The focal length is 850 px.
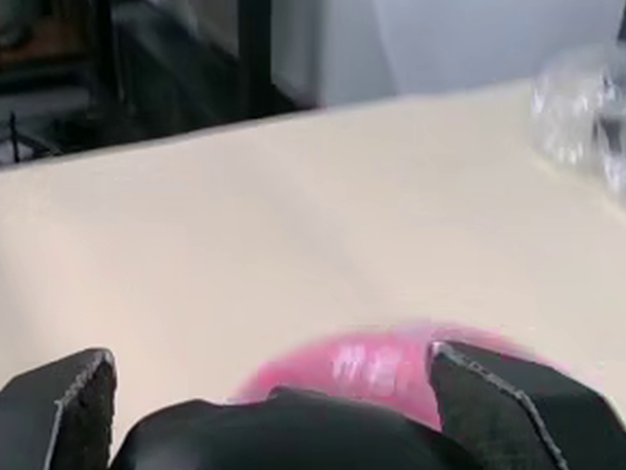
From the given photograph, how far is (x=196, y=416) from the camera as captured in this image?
8.4 cm

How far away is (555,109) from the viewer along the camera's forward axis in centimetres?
82.5

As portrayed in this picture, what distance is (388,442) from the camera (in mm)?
82

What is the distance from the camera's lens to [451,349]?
9.3 cm

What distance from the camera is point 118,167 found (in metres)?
0.79

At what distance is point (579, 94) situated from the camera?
81.6 cm

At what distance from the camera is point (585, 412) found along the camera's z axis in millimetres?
75

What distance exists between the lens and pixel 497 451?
0.08 m

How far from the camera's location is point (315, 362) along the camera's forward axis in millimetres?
335
